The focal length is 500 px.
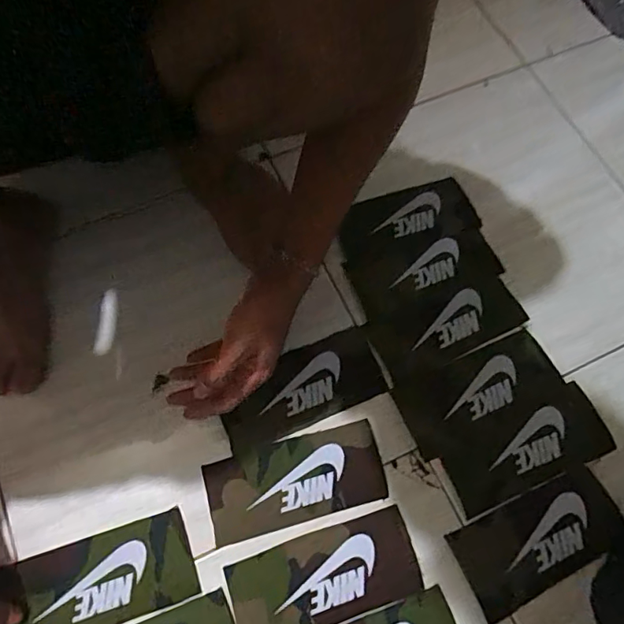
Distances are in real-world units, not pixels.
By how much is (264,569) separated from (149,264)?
36.1cm

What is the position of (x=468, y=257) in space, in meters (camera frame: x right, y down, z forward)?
(0.188, -0.066, 0.603)

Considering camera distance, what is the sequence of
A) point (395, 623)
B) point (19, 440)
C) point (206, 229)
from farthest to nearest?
point (206, 229)
point (19, 440)
point (395, 623)

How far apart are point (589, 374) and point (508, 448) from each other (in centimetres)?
24.5

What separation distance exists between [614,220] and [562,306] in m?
0.13

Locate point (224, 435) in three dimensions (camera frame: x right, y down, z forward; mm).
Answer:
(-91, 127, 519)

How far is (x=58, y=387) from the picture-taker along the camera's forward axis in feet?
1.81

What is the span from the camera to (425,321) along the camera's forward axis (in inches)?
22.63

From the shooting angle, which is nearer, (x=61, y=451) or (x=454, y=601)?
(x=454, y=601)

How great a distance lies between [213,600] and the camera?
1.526ft

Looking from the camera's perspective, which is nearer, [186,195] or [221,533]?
[221,533]

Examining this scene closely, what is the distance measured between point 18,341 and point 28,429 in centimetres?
9.3

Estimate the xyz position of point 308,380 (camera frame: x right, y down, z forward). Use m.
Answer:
(-0.004, 0.074, 0.544)

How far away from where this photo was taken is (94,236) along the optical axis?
596 mm

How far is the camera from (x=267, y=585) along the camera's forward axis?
1.546 ft

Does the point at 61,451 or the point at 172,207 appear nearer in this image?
the point at 61,451

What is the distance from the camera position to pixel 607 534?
1.556 ft

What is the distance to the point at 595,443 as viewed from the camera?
522 millimetres

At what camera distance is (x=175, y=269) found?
0.61 metres

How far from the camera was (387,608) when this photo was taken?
1.522 ft

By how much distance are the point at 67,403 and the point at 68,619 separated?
205 millimetres

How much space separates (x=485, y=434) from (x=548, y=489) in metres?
0.08

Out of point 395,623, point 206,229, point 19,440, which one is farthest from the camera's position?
point 206,229
